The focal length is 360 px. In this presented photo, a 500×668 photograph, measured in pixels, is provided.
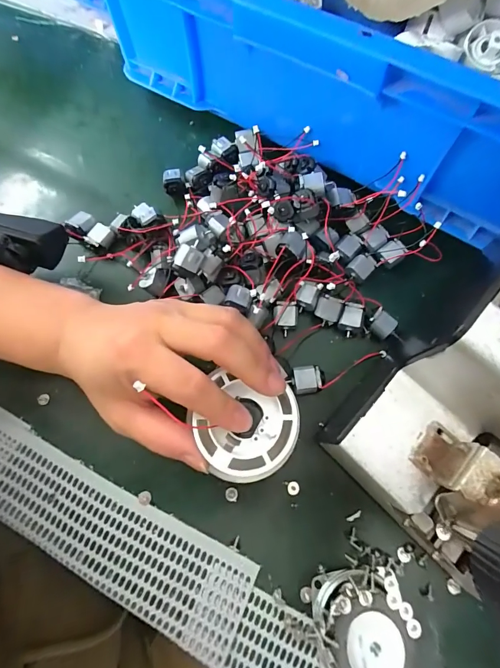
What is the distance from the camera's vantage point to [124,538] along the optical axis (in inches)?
10.40

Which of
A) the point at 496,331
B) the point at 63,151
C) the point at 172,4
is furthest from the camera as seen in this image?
the point at 63,151

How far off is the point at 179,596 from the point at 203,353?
16.6cm

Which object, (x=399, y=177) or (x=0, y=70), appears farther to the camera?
(x=0, y=70)

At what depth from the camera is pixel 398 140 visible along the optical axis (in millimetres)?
249

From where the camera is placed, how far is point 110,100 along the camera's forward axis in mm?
354

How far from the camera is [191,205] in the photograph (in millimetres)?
314

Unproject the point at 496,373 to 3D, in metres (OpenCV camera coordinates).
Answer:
(0.098, 0.014, 0.147)

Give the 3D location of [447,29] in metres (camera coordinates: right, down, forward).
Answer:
(0.206, -0.318, 0.326)

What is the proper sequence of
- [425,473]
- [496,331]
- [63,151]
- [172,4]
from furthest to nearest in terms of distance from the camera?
[63,151] > [172,4] > [425,473] > [496,331]

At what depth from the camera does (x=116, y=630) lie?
295mm

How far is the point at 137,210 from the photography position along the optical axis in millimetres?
308

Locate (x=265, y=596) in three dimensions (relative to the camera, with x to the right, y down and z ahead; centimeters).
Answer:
(1.0, 15.8, 25.6)

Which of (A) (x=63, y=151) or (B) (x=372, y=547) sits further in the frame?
(A) (x=63, y=151)

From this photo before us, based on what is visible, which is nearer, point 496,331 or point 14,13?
point 496,331

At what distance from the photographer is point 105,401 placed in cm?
20.3

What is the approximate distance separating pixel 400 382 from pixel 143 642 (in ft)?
0.94

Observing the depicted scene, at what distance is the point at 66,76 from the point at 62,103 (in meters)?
0.04

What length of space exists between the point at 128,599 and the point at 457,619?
202 mm

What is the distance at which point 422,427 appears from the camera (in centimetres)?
20.0

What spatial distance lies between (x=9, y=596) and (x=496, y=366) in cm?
30.5

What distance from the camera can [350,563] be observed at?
0.847 ft

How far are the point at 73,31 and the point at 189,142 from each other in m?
0.21
